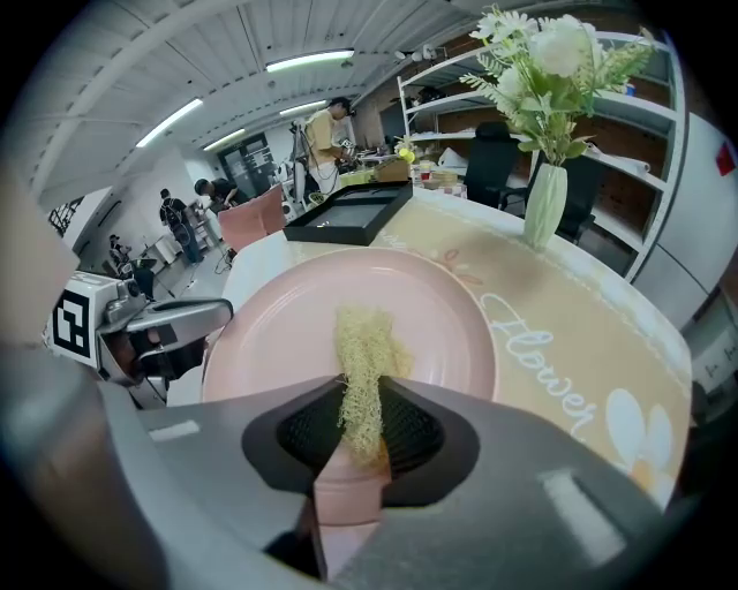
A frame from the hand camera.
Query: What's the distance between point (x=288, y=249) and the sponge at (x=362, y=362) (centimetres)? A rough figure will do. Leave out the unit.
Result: 32
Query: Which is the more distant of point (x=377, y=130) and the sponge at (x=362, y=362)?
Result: point (x=377, y=130)
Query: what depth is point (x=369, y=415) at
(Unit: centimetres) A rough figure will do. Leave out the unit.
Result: 10
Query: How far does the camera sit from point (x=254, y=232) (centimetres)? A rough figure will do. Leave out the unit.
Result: 130
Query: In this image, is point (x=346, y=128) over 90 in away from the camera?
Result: Yes.
